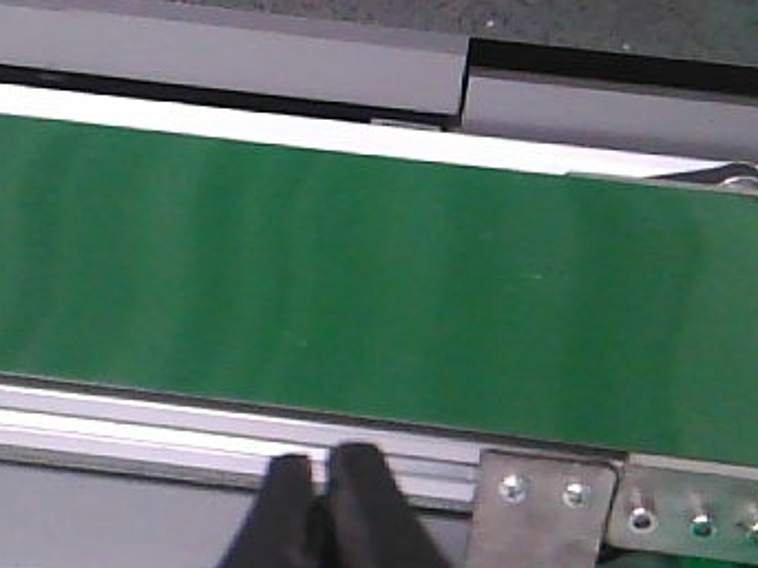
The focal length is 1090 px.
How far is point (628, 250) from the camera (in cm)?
35.5
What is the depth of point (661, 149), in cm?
58.6
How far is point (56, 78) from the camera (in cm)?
59.7
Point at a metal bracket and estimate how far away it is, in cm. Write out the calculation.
Pixel: (538, 505)
Opposite edges: (469, 540), (595, 561)
Apparent span = √((595 - 469)² + (561 - 540)²) = 128 px
True span ≈ 3.3 cm
Distance from the camera = focal length · true span / apparent span = 1090 · 3.3 / 128 = 28.1 cm
